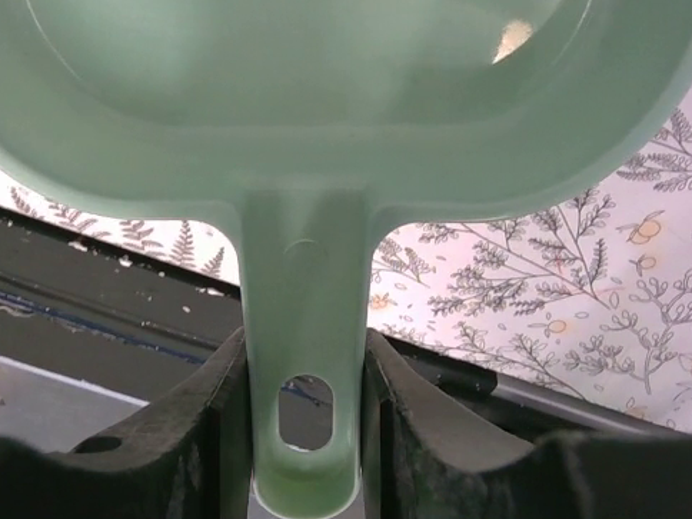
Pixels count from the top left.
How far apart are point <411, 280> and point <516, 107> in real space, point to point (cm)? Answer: About 17.5 cm.
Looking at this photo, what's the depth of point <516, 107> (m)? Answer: About 0.121 m.
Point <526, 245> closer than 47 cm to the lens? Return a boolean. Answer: True
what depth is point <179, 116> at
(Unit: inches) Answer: About 4.6 in.
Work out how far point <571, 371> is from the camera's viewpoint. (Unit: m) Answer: About 0.323 m.
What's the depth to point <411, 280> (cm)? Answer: About 29.1 cm.
